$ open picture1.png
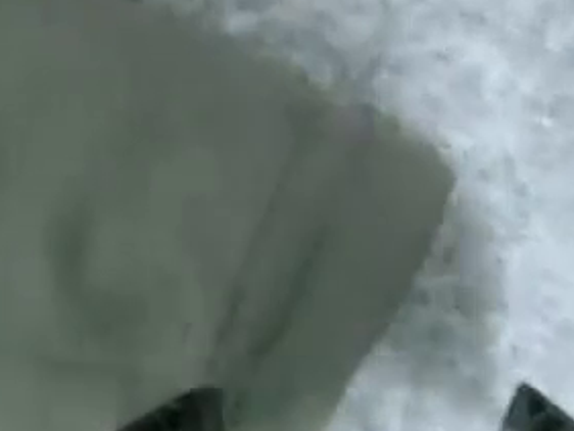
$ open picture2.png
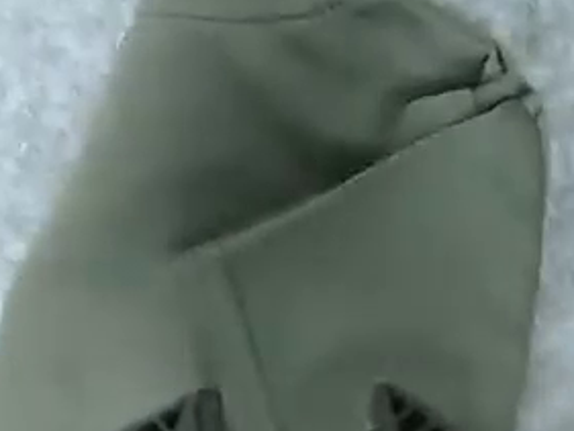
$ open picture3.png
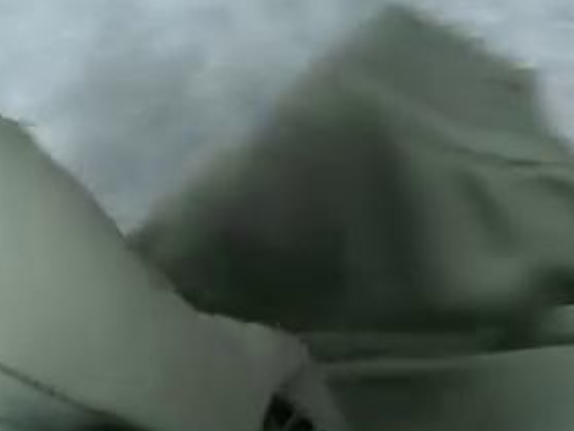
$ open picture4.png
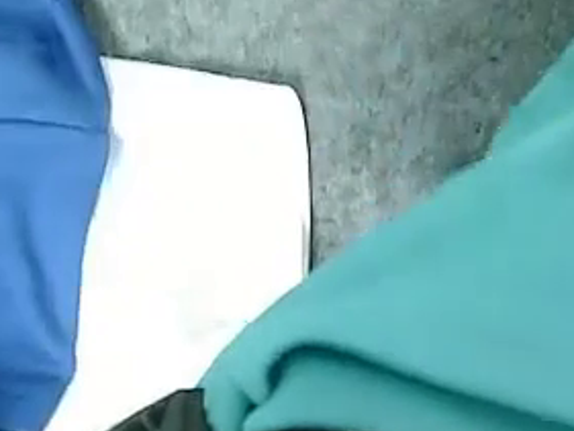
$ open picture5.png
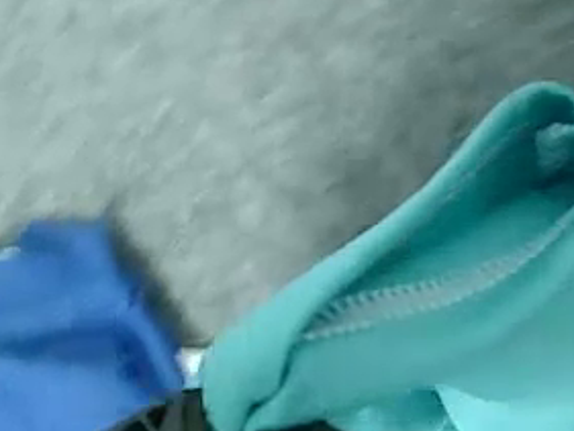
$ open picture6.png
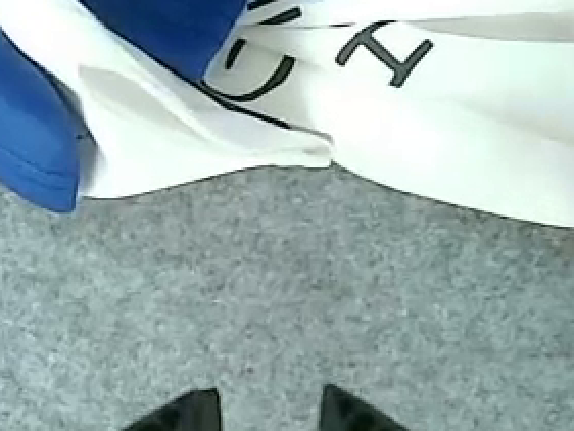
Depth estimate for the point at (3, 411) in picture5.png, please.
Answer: About 282 mm.
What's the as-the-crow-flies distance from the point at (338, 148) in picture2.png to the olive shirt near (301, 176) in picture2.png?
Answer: About 11 mm.
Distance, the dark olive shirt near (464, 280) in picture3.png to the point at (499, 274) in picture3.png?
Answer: About 8 mm.
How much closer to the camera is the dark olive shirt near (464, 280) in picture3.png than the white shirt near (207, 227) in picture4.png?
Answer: 74 mm.
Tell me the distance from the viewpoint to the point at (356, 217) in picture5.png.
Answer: About 289 mm.
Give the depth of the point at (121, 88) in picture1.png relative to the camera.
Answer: About 111 mm.
